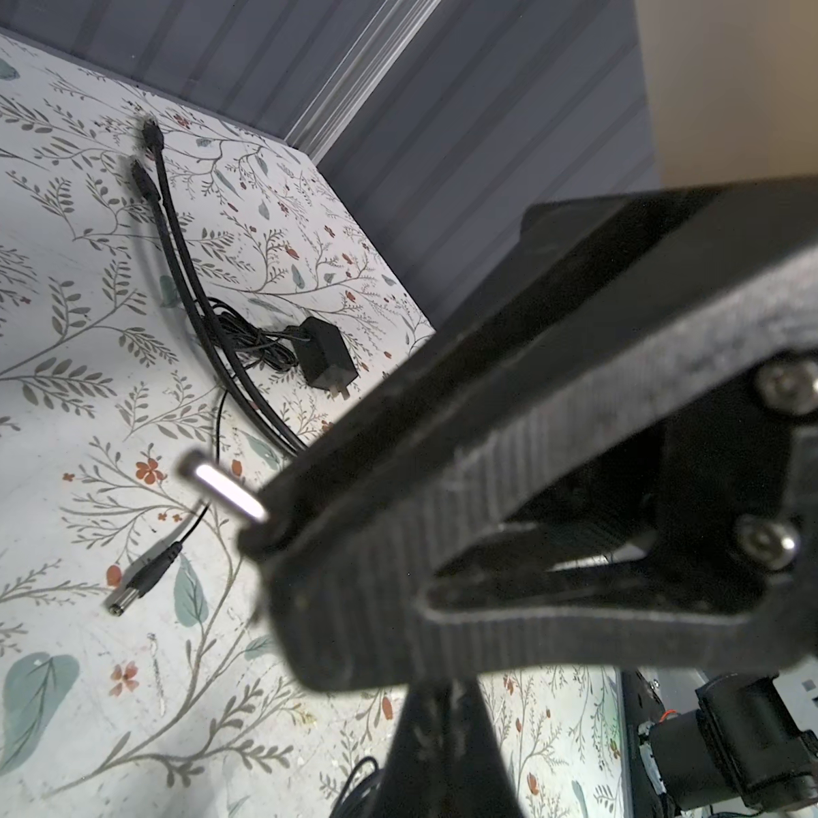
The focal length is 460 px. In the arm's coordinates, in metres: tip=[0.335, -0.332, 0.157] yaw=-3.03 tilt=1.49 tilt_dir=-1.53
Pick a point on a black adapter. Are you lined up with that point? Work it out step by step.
Black adapter: at (325, 359)
Spot straight below the gripper: (437, 674)
Gap right in the image ≈ -0.014 m
Gap up in the image ≈ 0.265 m
Image right, in the arm's axes = (cos(yaw), sin(yaw)) = (cos(-3.03), sin(-3.03)) = (-0.994, -0.111)
Image up, in the arm's axes = (-sin(yaw), cos(yaw)) = (0.111, -0.994)
Move = gap right × image right + gap up × image up = -0.014 × (-0.994, -0.111) + 0.265 × (0.111, -0.994) = (0.043, -0.262) m
New position = tip + move = (0.335, -0.332) + (0.043, -0.262) = (0.378, -0.594) m
Length of the move = √(0.043² + (-0.262)²) = 0.266 m
Lined up (within 0.02 m)? 0.266 ≥ 0.02, so no
